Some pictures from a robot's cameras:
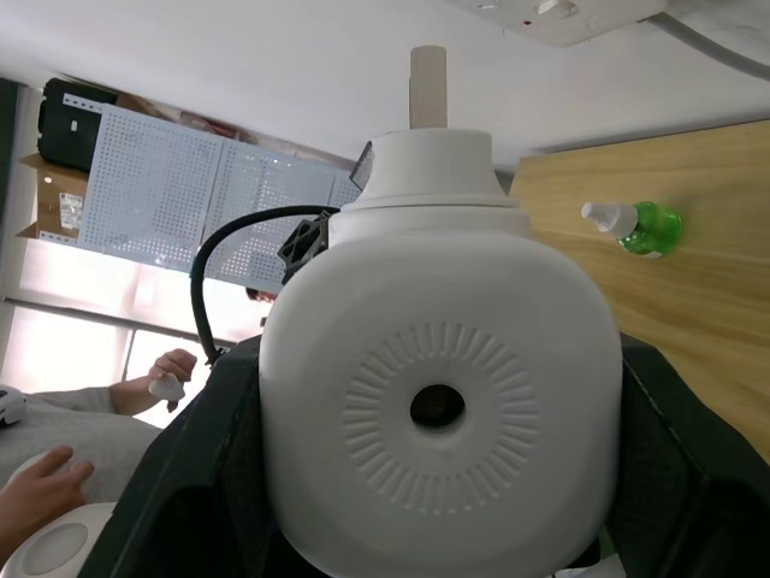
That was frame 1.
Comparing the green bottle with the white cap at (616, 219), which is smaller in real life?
The white cap

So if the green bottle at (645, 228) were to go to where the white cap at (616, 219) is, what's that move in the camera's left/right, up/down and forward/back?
Left: 2.7 centimetres; up: 0.6 centimetres; back: 0.6 centimetres

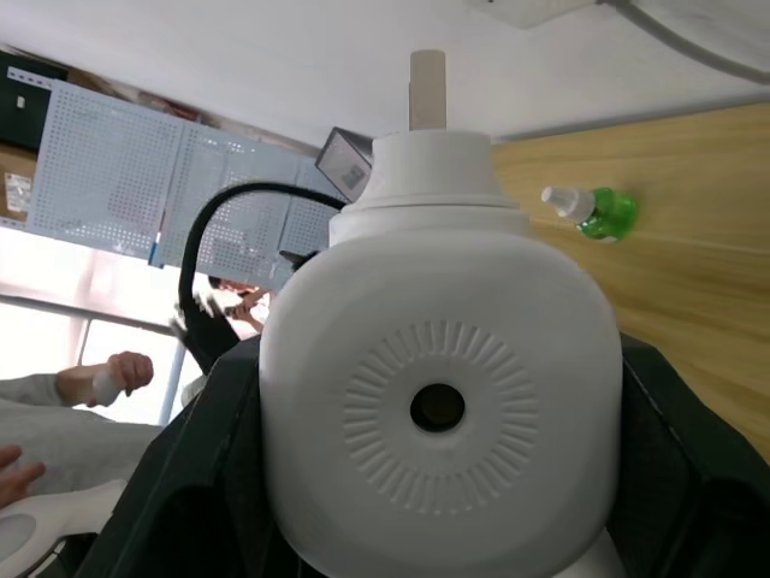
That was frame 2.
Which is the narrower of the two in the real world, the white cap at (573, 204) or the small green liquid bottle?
The white cap

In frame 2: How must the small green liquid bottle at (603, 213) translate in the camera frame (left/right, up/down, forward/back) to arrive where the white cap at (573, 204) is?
Left: 3.0 centimetres; up: 0.6 centimetres; back: 1.0 centimetres

